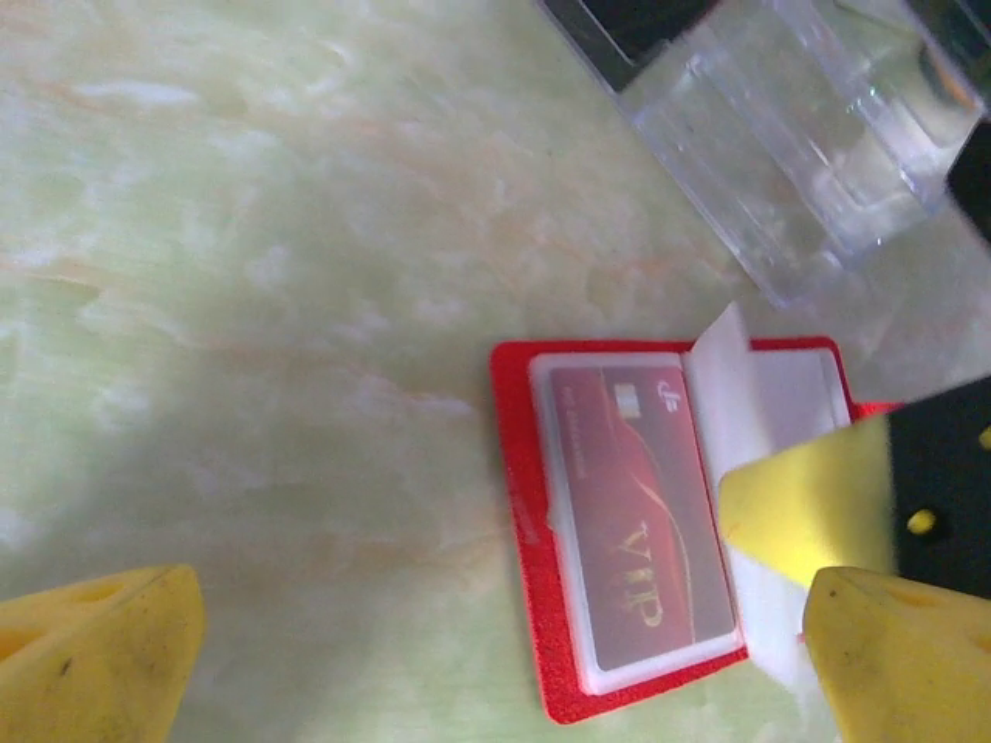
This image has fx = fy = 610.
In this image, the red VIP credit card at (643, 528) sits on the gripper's right.
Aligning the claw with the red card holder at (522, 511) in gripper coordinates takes 0.5 cm right and 4.7 cm down.
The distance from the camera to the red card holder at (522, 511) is 17.3 cm.
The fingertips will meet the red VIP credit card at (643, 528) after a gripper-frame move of 4.2 cm right, 5.8 cm down and 6.9 cm forward.
